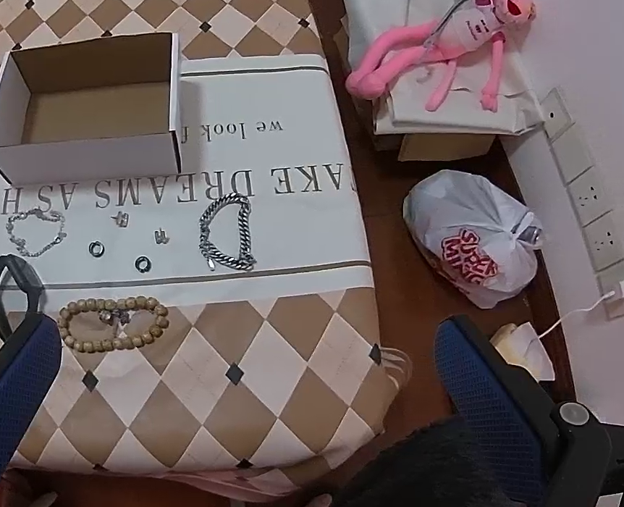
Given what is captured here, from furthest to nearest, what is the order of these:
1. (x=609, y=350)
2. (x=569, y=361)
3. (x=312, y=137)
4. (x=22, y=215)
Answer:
(x=569, y=361) → (x=609, y=350) → (x=312, y=137) → (x=22, y=215)

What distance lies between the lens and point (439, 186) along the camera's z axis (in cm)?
86.5

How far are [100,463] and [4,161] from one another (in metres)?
0.277

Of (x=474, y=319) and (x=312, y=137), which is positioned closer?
(x=312, y=137)

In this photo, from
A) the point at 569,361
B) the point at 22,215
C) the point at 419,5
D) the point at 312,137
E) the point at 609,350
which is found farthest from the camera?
the point at 419,5

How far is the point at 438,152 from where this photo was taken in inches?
34.80

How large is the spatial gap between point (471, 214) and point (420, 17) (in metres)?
0.455

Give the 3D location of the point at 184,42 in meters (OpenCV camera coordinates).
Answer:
(-0.142, -0.239, 0.452)

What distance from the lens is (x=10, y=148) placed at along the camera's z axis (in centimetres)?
30.7

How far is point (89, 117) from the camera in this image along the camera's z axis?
15.70 inches

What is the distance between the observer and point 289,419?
1.152 ft

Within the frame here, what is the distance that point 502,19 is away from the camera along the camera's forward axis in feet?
2.373

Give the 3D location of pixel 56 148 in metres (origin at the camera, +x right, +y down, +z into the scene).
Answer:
(-0.211, -0.083, 0.320)

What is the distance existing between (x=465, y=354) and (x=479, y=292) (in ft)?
2.540

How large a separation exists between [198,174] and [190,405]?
210 millimetres

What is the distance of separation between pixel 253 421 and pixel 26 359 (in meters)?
0.284

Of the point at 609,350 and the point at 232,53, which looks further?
the point at 609,350

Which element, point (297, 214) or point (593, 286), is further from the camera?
point (593, 286)

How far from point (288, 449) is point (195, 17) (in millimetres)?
477

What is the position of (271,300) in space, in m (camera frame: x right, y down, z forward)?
(-0.034, 0.041, 0.380)

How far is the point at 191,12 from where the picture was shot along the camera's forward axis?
0.469 m

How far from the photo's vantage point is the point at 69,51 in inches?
14.00

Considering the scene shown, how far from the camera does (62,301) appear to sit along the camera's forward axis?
343 mm
